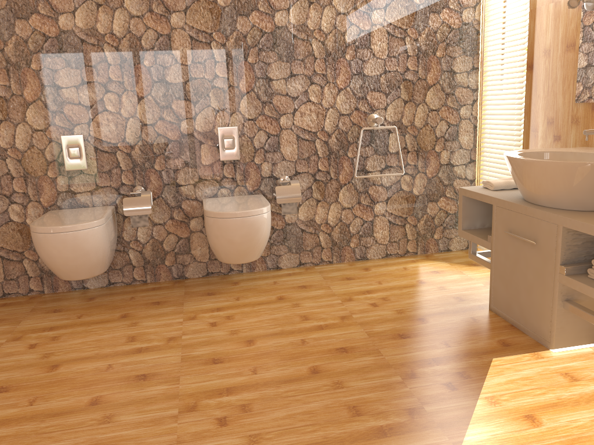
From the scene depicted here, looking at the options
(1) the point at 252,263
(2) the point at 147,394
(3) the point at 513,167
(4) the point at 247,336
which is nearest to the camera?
(2) the point at 147,394

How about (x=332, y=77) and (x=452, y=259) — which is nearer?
(x=332, y=77)

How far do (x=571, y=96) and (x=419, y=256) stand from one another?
1374 millimetres

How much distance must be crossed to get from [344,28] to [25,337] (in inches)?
95.7

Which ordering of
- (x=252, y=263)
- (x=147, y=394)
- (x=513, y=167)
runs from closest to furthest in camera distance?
(x=147, y=394) → (x=513, y=167) → (x=252, y=263)

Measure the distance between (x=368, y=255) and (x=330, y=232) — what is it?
1.03 ft

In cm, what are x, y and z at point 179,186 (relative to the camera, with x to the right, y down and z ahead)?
(-71, -22, 310)

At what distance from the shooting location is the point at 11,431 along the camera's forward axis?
1.74 metres

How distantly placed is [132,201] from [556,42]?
2426mm

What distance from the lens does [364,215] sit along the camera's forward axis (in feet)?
11.0

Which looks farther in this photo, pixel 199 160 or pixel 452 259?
pixel 452 259

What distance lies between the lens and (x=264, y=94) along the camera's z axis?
3.09 meters

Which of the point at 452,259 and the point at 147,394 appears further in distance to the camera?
the point at 452,259

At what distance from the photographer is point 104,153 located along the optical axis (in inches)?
117

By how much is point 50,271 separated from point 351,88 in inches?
83.8

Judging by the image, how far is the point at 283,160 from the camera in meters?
3.19

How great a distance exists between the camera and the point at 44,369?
85.1 inches

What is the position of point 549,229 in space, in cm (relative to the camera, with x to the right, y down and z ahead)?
(101, 3, 206)

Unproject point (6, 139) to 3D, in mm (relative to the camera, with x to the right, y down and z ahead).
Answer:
(-1617, -464, 2865)

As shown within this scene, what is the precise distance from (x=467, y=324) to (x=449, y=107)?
60.8 inches

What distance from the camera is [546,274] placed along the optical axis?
2.11 meters

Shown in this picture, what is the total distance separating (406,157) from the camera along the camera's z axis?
3.34 metres

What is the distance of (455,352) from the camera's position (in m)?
2.14
